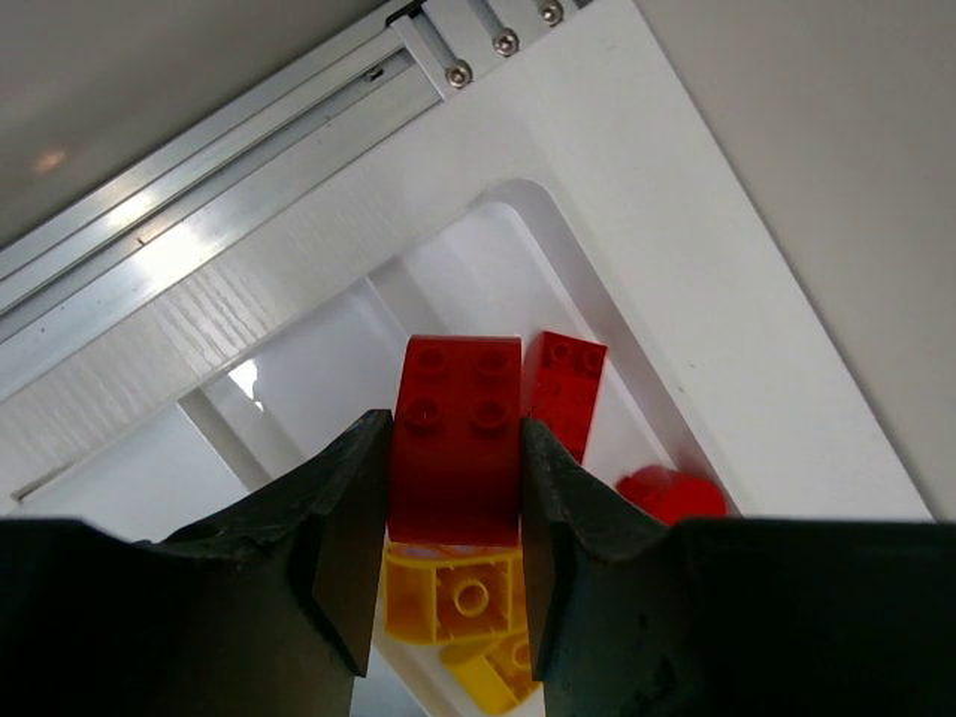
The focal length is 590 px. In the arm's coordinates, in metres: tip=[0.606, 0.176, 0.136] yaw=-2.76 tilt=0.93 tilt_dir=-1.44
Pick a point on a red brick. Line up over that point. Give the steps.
Red brick: pixel (456, 448)
Where the gripper would land: (454, 429)
Error right in the image ≈ -0.003 m
Error up in the image ≈ -0.003 m
Image right, in the arm's axes = (cos(yaw), sin(yaw)) = (cos(-2.76), sin(-2.76)) = (-0.928, -0.372)
Image up, in the arm's axes = (-sin(yaw), cos(yaw)) = (0.372, -0.928)
Move = error right × image right + error up × image up = -0.003 × (-0.928, -0.372) + (-0.003) × (0.372, -0.928) = (0.002, 0.004) m
New position = tip + move = (0.606, 0.176) + (0.002, 0.004) = (0.608, 0.180) m
Distance to move = √(0.002² + 0.004²) = 0.004 m
Lined up before moving (within 0.02 m)? 0.004 < 0.02, so yes
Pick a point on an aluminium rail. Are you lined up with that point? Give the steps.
Aluminium rail: pixel (223, 165)
Where the gripper would land: (454, 429)
Error right in the image ≈ -0.068 m
Error up in the image ≈ 0.101 m
Image right, in the arm's axes = (cos(yaw), sin(yaw)) = (cos(-2.76), sin(-2.76)) = (-0.928, -0.372)
Image up, in the arm's axes = (-sin(yaw), cos(yaw)) = (0.372, -0.928)
Move = error right × image right + error up × image up = -0.068 × (-0.928, -0.372) + 0.101 × (0.372, -0.928) = (0.101, -0.068) m
New position = tip + move = (0.606, 0.176) + (0.101, -0.068) = (0.707, 0.108) m
Distance to move = √(0.101² + (-0.068)²) = 0.122 m
Lined up (within 0.02 m)? 0.122 ≥ 0.02, so no
